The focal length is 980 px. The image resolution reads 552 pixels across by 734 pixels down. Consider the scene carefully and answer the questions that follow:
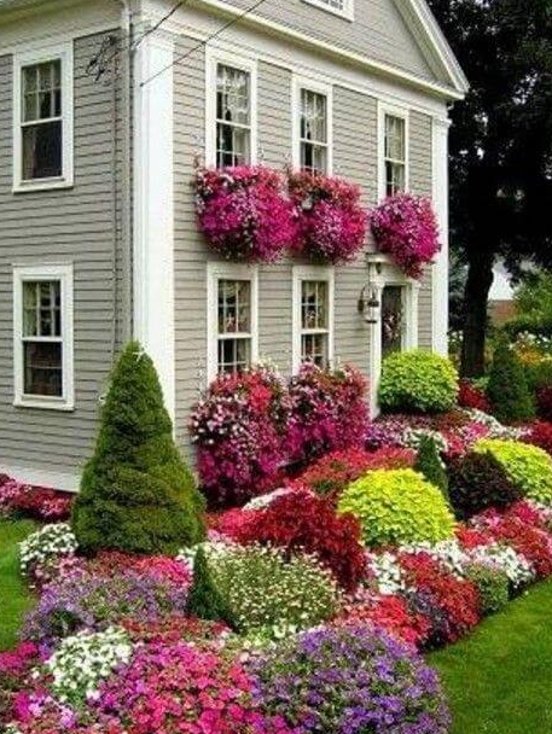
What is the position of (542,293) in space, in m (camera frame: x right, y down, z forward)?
(10.09, -2.77, 37.16)

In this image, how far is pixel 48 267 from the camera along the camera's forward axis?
41.6 ft

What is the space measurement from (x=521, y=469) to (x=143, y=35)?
704 cm

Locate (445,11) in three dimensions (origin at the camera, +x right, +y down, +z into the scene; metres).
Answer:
(4.15, -8.72, 23.75)

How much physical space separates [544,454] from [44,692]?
8.34 m

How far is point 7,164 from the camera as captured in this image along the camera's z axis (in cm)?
1302

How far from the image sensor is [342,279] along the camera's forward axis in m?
15.6

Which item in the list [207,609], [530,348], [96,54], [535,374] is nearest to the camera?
[207,609]

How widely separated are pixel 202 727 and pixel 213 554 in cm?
315

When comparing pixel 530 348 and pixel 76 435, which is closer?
pixel 76 435

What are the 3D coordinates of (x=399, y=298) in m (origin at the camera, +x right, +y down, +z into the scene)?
(2.21, -1.23, 17.56)

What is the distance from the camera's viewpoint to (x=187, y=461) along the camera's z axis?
493 inches

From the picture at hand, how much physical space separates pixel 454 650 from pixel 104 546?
128 inches

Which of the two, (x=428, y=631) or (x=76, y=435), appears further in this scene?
(x=76, y=435)

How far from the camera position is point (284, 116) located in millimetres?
14161

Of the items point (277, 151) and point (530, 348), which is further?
point (530, 348)

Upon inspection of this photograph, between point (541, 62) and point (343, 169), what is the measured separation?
8.80 meters

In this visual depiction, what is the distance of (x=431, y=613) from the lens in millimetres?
8331

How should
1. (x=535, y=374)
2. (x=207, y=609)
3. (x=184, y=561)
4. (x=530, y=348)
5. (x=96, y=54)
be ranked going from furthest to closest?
1. (x=530, y=348)
2. (x=535, y=374)
3. (x=96, y=54)
4. (x=184, y=561)
5. (x=207, y=609)

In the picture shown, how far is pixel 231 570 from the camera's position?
7.99 meters

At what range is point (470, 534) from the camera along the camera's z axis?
10276mm

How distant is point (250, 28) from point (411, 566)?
809 centimetres

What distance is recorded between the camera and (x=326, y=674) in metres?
5.96
